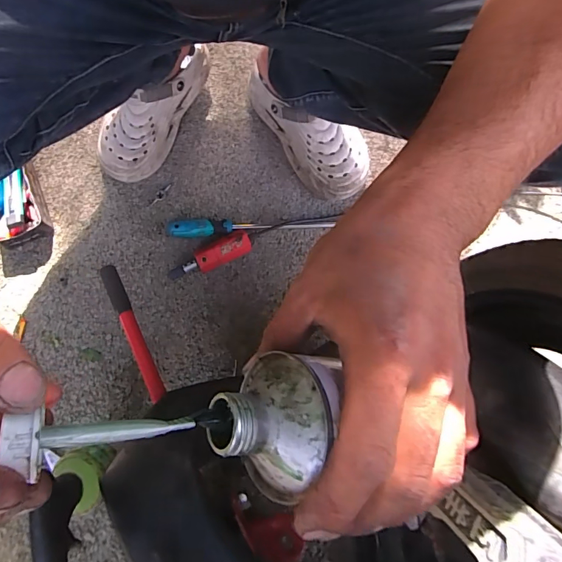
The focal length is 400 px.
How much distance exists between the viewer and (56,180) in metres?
0.641

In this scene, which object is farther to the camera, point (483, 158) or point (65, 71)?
point (65, 71)

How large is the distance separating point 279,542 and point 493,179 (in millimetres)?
473

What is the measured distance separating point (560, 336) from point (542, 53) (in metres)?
0.238

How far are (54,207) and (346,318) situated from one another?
0.620 metres

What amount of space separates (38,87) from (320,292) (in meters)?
0.331

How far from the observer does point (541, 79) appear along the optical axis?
221mm

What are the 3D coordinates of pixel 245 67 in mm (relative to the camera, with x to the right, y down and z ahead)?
(-71, -409, 737)

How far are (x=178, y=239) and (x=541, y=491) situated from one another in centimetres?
52.6

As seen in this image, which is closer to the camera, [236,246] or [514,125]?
[514,125]

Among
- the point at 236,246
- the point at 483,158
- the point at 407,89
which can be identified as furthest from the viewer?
the point at 236,246

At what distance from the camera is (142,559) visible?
332mm

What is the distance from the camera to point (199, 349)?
61.7 cm

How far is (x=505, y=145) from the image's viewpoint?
0.219 meters

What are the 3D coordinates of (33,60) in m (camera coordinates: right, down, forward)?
(-0.223, -0.199, 0.318)

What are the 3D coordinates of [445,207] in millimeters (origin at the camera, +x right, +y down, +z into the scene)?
(79, -38, 213)

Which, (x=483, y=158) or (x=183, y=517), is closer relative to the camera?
(x=483, y=158)

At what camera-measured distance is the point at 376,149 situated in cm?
73.7

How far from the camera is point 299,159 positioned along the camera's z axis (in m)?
0.668

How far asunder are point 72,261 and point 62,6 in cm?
39.4

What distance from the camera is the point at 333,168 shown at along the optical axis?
652 millimetres

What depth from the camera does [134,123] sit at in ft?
2.015

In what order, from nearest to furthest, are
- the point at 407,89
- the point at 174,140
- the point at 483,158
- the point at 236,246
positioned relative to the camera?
the point at 483,158
the point at 407,89
the point at 236,246
the point at 174,140
